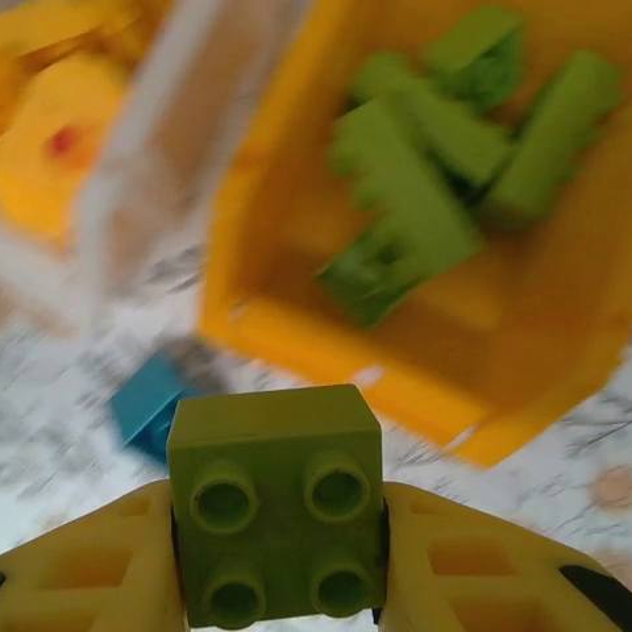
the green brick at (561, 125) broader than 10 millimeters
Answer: yep
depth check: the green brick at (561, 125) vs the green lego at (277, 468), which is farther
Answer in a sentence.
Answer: Looking at the green brick at (561, 125) and the green lego at (277, 468), the one further back is the green brick.
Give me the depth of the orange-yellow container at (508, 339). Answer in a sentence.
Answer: The orange-yellow container at (508, 339) has a depth from the camera of 194 millimeters.
